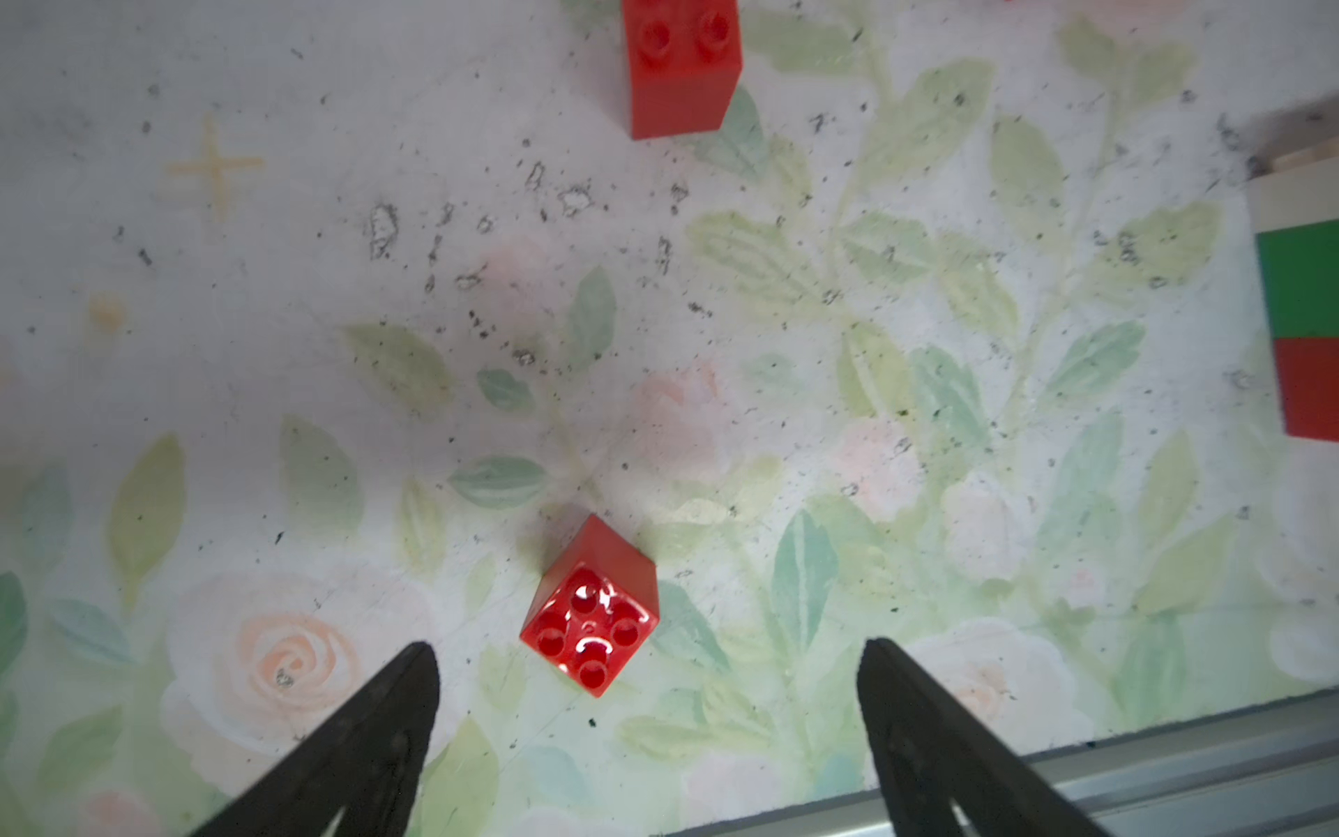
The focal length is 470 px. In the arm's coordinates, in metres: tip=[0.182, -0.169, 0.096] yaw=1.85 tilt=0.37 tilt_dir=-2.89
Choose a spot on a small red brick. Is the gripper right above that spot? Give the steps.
Small red brick: at (591, 623)
Spot straight below the gripper: (653, 519)
Offset right in the image ~ -0.019 m
Offset up in the image ~ -0.019 m
Image right, in the arm's axes = (cos(yaw), sin(yaw)) = (cos(1.85), sin(1.85)) = (-0.276, 0.961)
Image up, in the arm's axes = (-sin(yaw), cos(yaw)) = (-0.961, -0.276)
Move = offset right * image right + offset up * image up = -0.019 * (-0.276, 0.961) + (-0.019) * (-0.961, -0.276) = (0.024, -0.013) m
Target = tip + move = (0.182, -0.169) + (0.024, -0.013) = (0.206, -0.182) m
Distance to move = sqrt(0.024**2 + (-0.013)**2) = 0.027 m
Lined up (within 0.02 m)? 0.027 >= 0.02, so no
